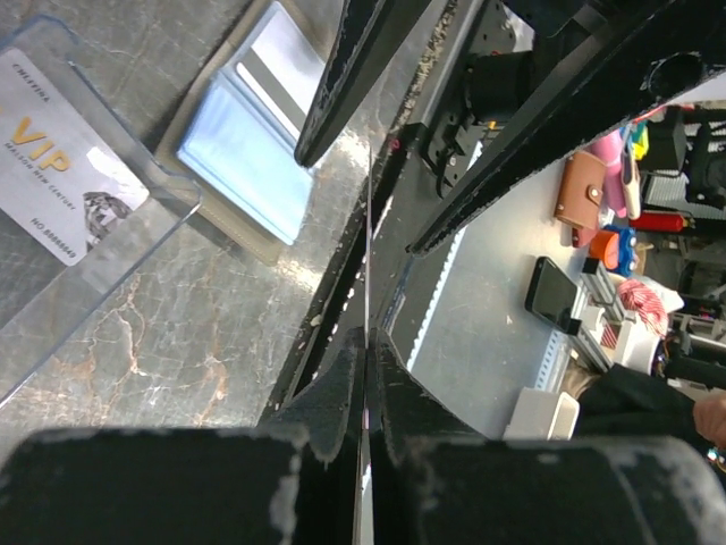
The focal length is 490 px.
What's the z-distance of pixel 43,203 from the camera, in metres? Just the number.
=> 0.246
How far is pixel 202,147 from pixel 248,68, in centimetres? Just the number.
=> 6.6
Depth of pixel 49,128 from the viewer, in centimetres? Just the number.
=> 24.2
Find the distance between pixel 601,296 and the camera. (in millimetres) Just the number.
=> 890
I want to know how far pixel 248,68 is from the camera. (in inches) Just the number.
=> 12.0
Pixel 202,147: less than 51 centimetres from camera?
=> yes
